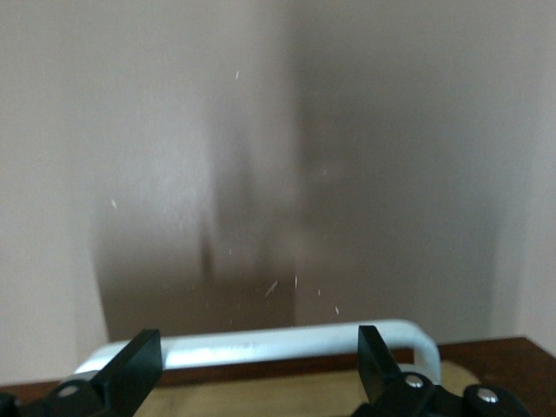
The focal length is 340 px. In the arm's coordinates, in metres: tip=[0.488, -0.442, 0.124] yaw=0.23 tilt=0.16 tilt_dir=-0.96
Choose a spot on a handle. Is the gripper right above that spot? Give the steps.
Handle: pixel (287, 340)
Going straight down, the gripper lands at: (259, 339)
Gap right in the image ≈ 0.013 m
Gap up in the image ≈ 0.000 m
Image right, in the arm's axes = (cos(yaw), sin(yaw)) = (cos(0.23), sin(0.23)) = (0.974, 0.228)
Image up, in the arm's axes = (-sin(yaw), cos(yaw)) = (-0.228, 0.974)
Move = gap right * image right + gap up * image up = 0.013 * (0.974, 0.228) + 0.000 * (-0.228, 0.974) = (0.013, 0.003) m
Goal = tip + move = (0.488, -0.442) + (0.013, 0.003) = (0.501, -0.439) m
Length of the move = sqrt(0.013^2 + 0.003^2) = 0.013 m
Lined up (within 0.02 m)? 0.013 < 0.02, so yes
